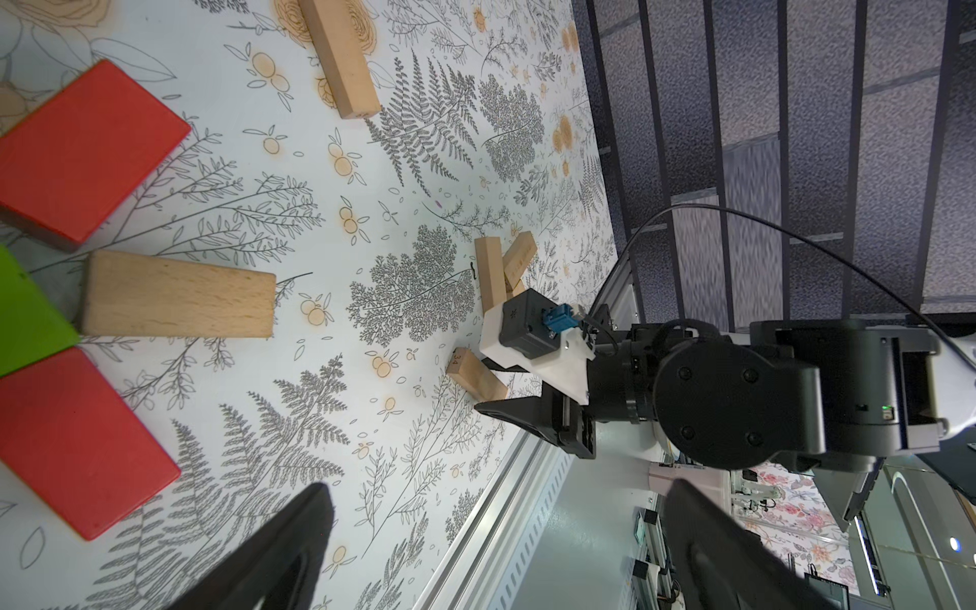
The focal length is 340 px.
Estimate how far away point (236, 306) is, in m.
0.153
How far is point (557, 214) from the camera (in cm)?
49.0
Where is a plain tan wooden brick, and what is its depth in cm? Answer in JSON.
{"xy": [147, 295], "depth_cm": 13.0}
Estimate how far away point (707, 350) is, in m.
0.177
